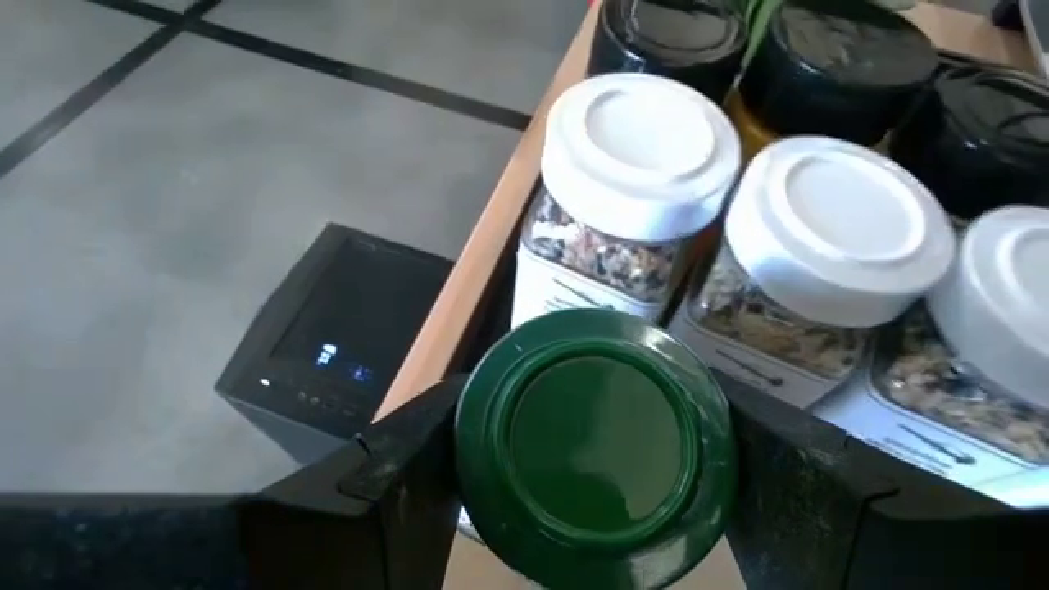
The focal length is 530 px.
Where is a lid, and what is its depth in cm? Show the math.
Position in the image: (640, 164)
Opposite edges: (547, 134), (733, 180)
Size in the image = √((733 - 547)² + (180 - 134)²) = 192 px
Actual size ≈ 4.3 cm
Distance from the camera = focal length × actual size / size in the image = 530 × 4.3 / 192 = 11.9 cm
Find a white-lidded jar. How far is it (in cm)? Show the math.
Position in the image: (836, 253)
Opposite edges: (726, 225), (901, 312)
Size in the image = √((901 - 726)² + (312 - 225)²) = 195 px
Actual size ≈ 4.0 cm
Distance from the camera = focal length × actual size / size in the image = 530 × 4.0 / 195 = 10.9 cm
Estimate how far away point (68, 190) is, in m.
1.27
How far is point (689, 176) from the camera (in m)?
0.12
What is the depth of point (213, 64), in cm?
155.1
